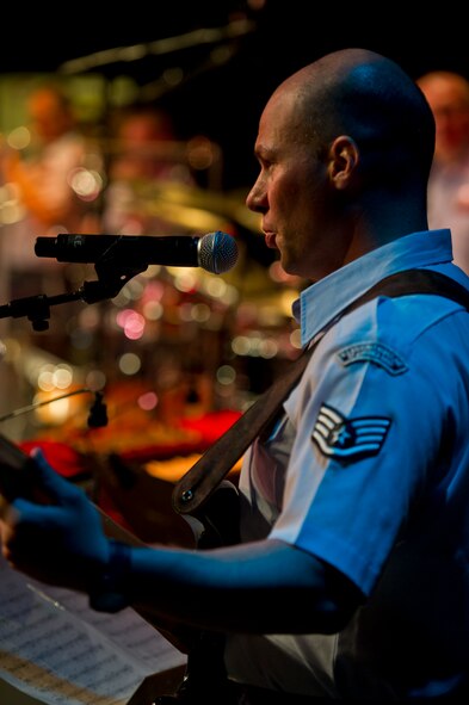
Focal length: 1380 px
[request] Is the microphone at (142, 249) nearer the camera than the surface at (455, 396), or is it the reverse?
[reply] The surface at (455, 396).
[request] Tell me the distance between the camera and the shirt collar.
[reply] 1.50 meters.
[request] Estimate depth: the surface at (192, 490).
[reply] 1.52 meters.
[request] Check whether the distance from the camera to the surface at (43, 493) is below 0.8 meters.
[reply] No.
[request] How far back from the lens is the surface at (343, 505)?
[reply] 1.30 meters.
